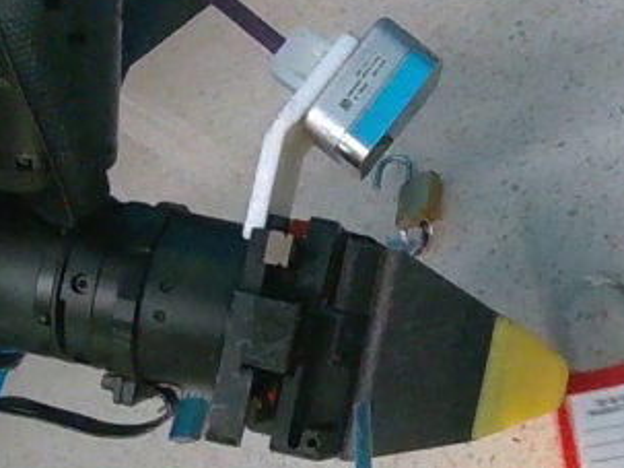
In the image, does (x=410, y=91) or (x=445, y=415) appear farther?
(x=410, y=91)

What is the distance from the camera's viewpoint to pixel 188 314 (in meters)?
0.23

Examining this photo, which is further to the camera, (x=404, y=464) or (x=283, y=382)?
(x=404, y=464)

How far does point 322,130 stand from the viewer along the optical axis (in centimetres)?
24.5

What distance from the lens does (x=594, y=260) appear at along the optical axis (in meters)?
0.31

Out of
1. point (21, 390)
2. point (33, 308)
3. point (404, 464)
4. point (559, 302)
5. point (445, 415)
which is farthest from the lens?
point (21, 390)

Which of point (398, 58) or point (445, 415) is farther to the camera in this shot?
point (398, 58)

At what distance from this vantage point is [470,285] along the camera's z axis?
0.36 metres

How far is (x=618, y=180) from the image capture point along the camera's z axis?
0.32m

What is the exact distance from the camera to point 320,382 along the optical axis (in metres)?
0.22

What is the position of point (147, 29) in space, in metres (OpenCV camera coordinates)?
(-0.181, -0.226, 0.914)

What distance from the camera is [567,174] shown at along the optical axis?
0.34 m

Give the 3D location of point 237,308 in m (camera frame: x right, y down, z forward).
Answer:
(-0.019, 0.020, 0.215)

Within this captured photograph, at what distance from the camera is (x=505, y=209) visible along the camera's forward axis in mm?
364

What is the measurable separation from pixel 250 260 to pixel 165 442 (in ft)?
1.04

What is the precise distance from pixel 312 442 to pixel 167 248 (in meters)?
0.07

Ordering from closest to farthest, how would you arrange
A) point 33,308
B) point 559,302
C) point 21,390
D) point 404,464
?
point 33,308
point 559,302
point 404,464
point 21,390

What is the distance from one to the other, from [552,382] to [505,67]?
0.22 meters

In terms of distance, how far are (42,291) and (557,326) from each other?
19.0cm

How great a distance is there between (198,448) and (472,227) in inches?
8.41

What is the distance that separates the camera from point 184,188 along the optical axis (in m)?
0.67

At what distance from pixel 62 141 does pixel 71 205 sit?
2.1 cm

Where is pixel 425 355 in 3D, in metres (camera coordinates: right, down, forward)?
(0.031, 0.033, 0.219)
